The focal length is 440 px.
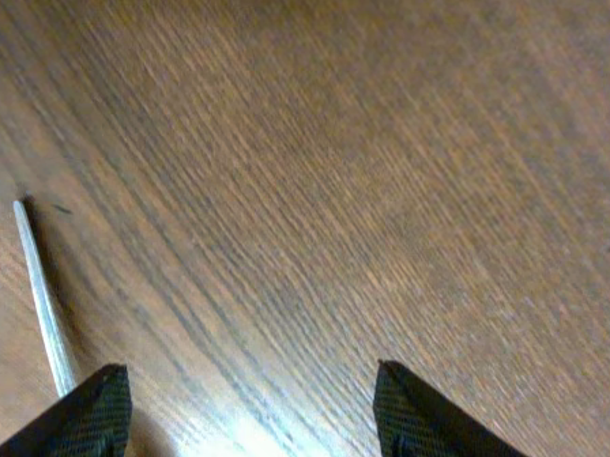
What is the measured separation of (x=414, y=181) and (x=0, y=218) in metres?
0.12

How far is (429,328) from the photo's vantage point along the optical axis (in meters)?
0.15

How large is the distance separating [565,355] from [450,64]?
0.11 meters

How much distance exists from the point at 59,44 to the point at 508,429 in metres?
0.19

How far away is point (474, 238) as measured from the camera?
0.15 m

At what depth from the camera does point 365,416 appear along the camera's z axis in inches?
6.05

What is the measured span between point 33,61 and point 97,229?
0.05m

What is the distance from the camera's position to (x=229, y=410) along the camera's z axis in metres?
0.14

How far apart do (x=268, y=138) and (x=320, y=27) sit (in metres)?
0.03

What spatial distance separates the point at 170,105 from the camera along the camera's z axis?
4.76 inches

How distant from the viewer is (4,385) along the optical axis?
12.9 centimetres

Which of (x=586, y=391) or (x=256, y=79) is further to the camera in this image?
(x=586, y=391)

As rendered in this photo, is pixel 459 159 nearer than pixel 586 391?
Yes

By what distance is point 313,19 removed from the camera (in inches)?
4.85

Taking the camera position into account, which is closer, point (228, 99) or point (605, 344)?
point (228, 99)

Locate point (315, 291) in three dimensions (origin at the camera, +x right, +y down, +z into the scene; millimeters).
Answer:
(3, 20, 140)

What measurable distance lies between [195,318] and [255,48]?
0.269 feet

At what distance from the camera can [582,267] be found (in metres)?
0.15

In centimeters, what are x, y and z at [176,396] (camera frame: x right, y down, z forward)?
(-4.2, 5.5, 14.0)

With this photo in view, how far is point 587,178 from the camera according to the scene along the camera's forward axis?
0.15 m

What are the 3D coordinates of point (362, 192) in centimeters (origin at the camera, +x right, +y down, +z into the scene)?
(1.7, -1.1, 13.6)
